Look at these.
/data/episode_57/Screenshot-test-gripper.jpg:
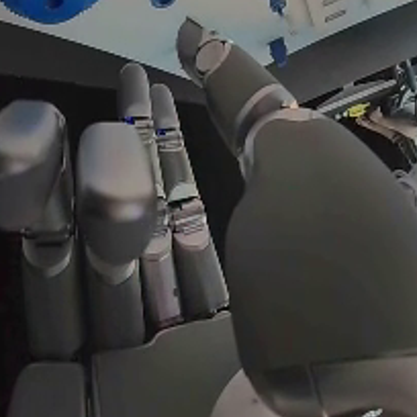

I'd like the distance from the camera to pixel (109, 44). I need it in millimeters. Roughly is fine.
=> 202 mm
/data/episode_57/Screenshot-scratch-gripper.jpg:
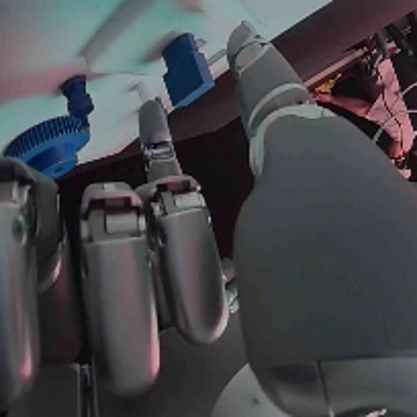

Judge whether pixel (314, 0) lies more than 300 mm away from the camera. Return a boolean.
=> False
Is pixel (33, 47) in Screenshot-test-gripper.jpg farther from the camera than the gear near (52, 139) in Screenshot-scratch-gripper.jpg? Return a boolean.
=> True
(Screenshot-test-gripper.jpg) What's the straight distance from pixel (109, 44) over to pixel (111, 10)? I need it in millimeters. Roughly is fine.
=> 40 mm
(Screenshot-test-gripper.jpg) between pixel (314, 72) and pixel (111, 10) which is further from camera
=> Pixel (314, 72)
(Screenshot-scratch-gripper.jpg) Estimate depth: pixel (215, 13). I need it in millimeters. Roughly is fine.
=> 127 mm
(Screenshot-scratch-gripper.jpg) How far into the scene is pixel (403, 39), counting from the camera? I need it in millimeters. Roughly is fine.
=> 563 mm
